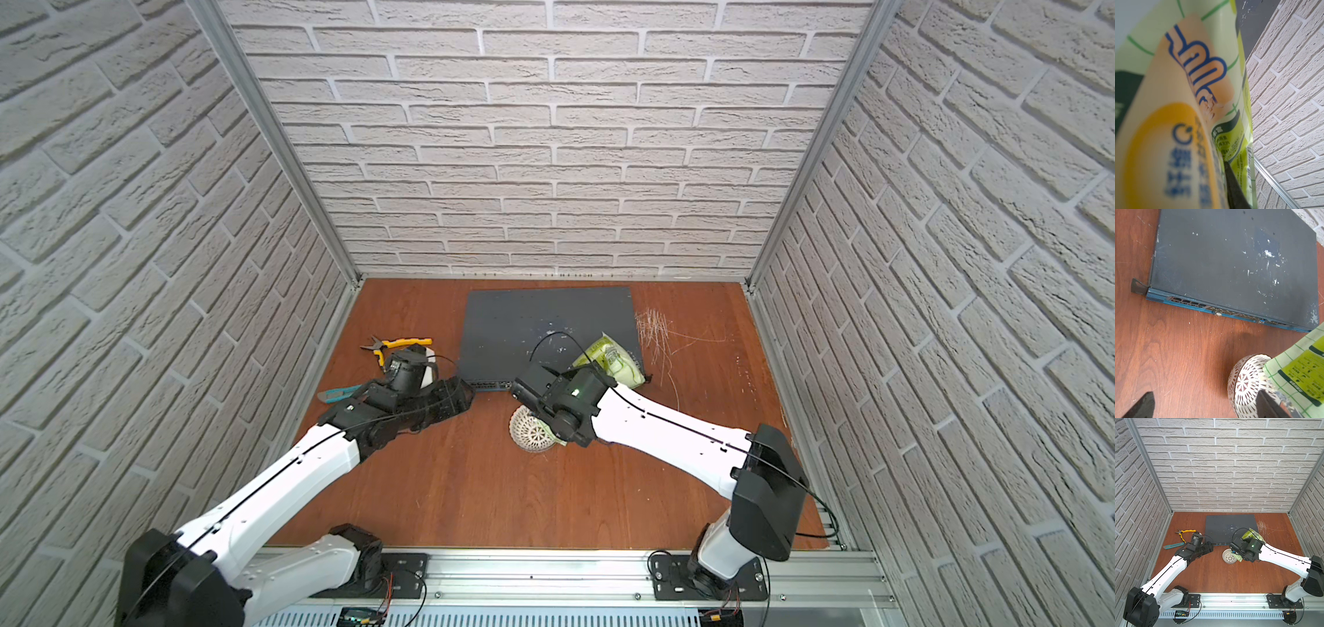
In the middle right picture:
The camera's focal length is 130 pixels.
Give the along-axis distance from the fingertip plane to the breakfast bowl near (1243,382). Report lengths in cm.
Close to 11.5cm.
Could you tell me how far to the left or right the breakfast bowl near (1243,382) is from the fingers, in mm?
71mm to the right, roughly.
